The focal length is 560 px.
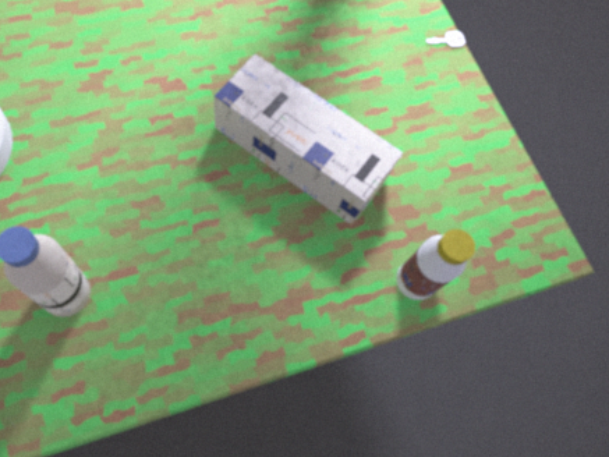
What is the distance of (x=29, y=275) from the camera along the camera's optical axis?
0.438m

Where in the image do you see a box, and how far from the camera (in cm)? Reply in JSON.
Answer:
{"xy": [304, 138], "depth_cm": 58.5}

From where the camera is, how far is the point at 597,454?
1.342 metres

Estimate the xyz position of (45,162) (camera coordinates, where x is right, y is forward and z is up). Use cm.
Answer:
(-29.3, 60.6, 7.5)

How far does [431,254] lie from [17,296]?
1.353ft

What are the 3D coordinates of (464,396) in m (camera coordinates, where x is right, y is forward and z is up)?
(0.366, 1.345, -0.386)

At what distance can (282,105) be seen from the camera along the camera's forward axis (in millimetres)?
596

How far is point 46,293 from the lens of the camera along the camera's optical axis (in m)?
0.468

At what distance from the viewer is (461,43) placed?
0.738 metres

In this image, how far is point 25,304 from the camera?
0.549 meters

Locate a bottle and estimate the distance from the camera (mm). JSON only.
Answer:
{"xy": [42, 270], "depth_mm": 443}

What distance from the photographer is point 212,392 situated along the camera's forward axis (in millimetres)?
546

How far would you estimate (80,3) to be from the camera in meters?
0.688
